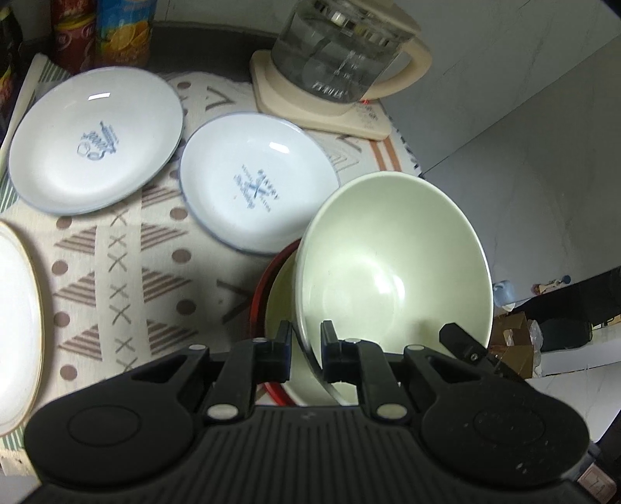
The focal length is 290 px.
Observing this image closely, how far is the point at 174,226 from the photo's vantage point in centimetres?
24.8

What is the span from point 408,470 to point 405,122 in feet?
2.663

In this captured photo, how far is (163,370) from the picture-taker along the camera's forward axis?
77 mm

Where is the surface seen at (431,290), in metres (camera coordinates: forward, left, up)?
(0.207, -0.095, -0.026)

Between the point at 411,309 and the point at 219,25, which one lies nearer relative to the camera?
the point at 411,309

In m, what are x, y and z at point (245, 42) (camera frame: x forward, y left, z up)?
(0.347, 0.095, 0.327)

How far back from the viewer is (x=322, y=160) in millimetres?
321

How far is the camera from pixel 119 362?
0.620 ft

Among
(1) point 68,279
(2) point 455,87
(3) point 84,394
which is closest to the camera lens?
(3) point 84,394

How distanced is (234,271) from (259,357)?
0.172m

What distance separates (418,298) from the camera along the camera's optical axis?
0.213 meters

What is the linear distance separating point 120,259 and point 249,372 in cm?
20.4

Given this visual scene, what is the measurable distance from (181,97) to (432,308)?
35.4cm

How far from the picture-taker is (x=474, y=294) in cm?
18.5

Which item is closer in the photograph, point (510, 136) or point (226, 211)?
point (226, 211)

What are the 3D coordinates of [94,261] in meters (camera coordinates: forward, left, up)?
(0.203, 0.186, -0.005)

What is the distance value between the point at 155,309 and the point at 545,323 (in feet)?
5.780

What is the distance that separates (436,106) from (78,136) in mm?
777

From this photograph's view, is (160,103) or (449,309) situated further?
(160,103)

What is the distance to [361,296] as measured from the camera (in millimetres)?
207

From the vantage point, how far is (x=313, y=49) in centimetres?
26.6

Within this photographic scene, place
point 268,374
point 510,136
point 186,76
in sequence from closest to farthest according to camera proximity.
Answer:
1. point 268,374
2. point 186,76
3. point 510,136

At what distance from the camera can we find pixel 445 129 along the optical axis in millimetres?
767
